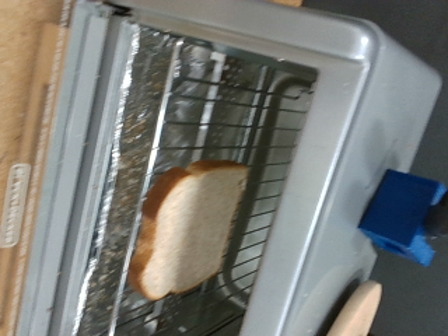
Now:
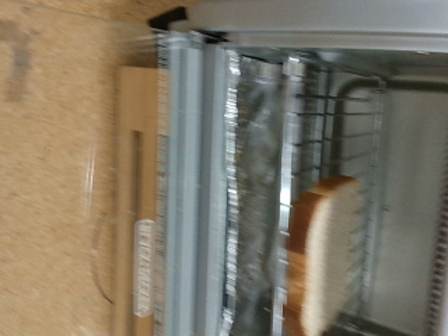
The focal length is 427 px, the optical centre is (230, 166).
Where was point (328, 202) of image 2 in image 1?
[197, 180]
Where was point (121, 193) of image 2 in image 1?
[25, 138]
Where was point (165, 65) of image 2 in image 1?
[66, 26]
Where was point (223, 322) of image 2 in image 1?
[88, 269]
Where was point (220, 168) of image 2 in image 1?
[109, 133]
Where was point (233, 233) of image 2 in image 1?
[110, 192]
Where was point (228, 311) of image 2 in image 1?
[95, 260]
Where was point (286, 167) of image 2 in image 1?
[156, 141]
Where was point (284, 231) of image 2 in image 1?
[145, 198]
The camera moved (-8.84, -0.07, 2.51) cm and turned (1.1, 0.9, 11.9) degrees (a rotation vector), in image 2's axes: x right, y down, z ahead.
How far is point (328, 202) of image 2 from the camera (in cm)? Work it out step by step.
Same point in image 1: (197, 180)
Lens distortion: small
Corrected for the turn = (197, 180) rotated by (-1.1, -0.9, -11.9) degrees = (195, 195)
Shift in x = 195 − 328 = -133 px
Pixels from centre = 195 − 230 = -35 px
Depth = (focal length × move right − pixels from centre × move ahead) / shift = (427 × (-8.84) − (-35) × 2.51) / (-133) = (-3774.68 − (-87.85)) / (-133) = -3686.83 / (-133) = 27.7 cm
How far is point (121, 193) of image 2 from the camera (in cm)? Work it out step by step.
Same point in image 1: (25, 138)
Lens distortion: small
Corrected for the turn = (25, 138) rotated by (-1.1, -0.9, -11.9) degrees = (16, 190)
Shift in x = 16 − 121 = -105 px
Pixels from centre = 16 − 230 = -214 px
Depth = (focal length × move right − pixels from centre × move ahead) / shift = (427 × (-8.84) − (-214) × 2.51) / (-105) = (-3774.68 − (-537.14)) / (-105) = -3237.54 / (-105) = 30.8 cm
